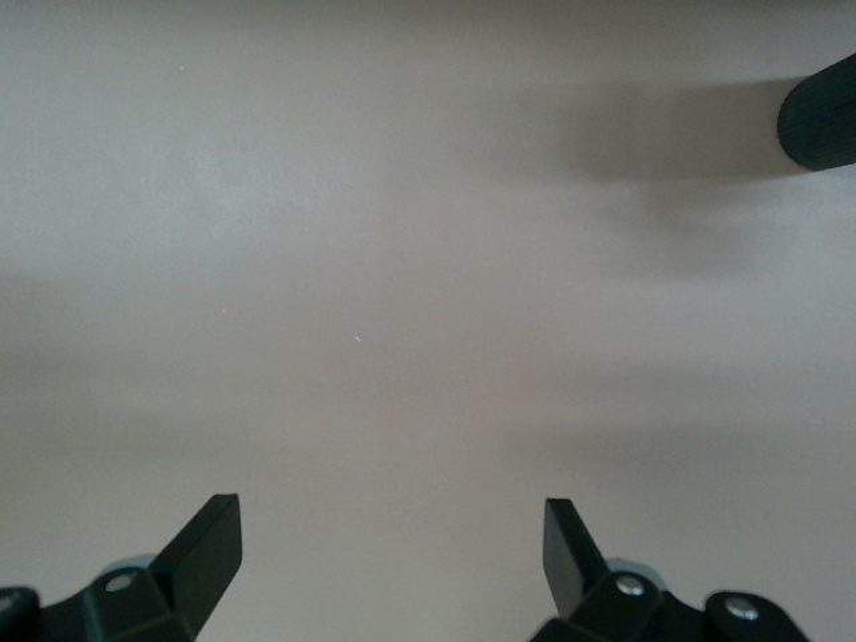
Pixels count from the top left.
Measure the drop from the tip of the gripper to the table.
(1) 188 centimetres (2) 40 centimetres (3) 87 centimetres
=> (2)
